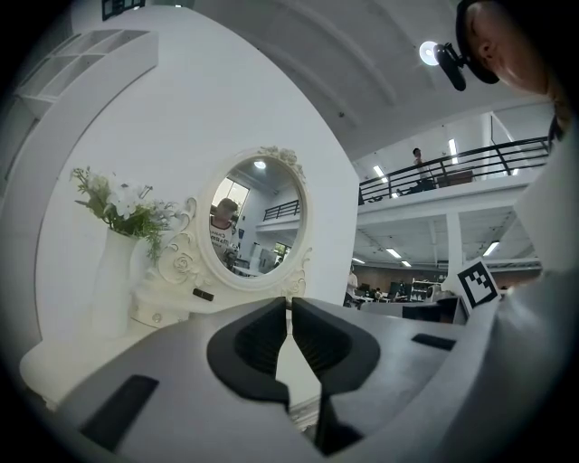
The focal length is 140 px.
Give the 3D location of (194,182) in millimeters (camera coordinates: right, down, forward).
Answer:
(-360, -189, 436)

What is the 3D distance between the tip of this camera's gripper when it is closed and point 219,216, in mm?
485

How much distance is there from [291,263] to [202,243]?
40.6 cm

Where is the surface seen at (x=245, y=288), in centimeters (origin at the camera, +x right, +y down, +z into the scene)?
(-17.5, 22.2, 50.5)

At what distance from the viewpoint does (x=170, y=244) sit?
364 millimetres

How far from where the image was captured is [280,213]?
67.8cm

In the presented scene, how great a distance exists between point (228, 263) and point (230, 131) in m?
0.629

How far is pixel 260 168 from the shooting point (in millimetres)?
607

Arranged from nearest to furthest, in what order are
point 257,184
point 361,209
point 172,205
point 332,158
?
point 172,205 < point 257,184 < point 332,158 < point 361,209

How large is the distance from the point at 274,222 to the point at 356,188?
114.5 centimetres

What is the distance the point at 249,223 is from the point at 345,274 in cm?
85.1

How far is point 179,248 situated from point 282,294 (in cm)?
46.8

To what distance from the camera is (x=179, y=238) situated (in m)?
0.383

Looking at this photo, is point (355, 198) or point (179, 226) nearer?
point (179, 226)

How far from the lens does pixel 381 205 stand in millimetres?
3025

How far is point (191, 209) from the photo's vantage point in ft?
1.361

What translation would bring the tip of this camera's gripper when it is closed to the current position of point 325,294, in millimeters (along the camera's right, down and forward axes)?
(229, 364, 741)

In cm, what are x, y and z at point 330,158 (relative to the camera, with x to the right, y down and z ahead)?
(35.9, -64.9, 109.0)

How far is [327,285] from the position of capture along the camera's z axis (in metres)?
0.861

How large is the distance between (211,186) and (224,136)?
0.295 metres

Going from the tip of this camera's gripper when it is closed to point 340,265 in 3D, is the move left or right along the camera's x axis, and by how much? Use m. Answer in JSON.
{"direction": "right", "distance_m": 0.376}

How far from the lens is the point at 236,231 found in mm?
535

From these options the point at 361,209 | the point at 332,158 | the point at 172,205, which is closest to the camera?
the point at 172,205

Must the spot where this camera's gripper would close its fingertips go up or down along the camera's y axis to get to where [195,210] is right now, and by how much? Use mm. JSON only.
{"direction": "up", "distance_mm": 131}

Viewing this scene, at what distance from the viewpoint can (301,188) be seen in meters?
0.729

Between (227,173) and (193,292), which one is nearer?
(193,292)

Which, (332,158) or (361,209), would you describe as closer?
(332,158)
